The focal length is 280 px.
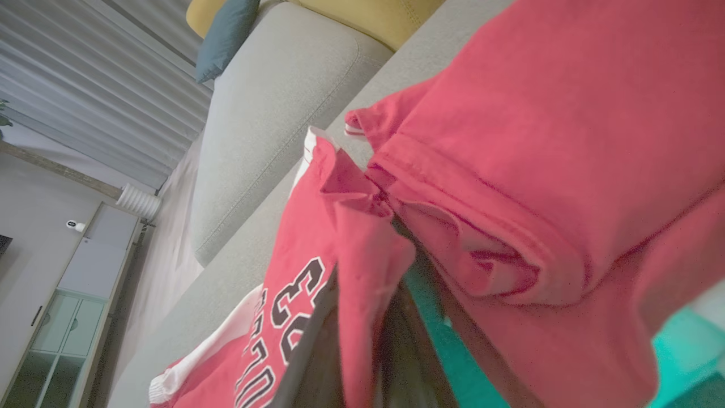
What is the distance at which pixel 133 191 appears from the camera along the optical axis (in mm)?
2899

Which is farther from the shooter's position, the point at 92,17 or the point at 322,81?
the point at 92,17

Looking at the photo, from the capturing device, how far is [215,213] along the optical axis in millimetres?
530

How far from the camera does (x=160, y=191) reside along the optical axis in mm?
3585

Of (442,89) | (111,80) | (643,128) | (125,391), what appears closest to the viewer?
(643,128)

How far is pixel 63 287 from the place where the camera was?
1.849m

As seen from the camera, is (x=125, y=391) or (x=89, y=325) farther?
(x=89, y=325)

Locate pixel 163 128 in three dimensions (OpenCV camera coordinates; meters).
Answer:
(-2.340, -1.160, 3.222)

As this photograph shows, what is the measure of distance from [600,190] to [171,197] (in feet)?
11.554

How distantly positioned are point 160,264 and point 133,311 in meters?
0.413

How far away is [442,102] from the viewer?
0.387ft

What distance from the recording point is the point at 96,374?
5.952ft

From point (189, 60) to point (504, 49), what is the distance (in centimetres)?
376.4

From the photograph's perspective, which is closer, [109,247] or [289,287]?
[289,287]

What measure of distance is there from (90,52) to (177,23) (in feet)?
2.898

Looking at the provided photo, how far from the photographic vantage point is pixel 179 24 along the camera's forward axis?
268.6 cm

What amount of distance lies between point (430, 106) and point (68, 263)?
2907mm

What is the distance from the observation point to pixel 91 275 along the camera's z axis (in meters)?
2.050

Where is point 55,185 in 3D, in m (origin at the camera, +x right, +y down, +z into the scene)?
(-2.957, -0.399, 2.547)

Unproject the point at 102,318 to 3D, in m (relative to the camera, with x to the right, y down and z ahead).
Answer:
(-1.843, 0.644, 1.903)

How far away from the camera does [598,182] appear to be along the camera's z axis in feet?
0.242

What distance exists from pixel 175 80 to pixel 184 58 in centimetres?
26.6

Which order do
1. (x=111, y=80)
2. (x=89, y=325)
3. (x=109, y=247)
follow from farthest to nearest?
(x=111, y=80) → (x=109, y=247) → (x=89, y=325)
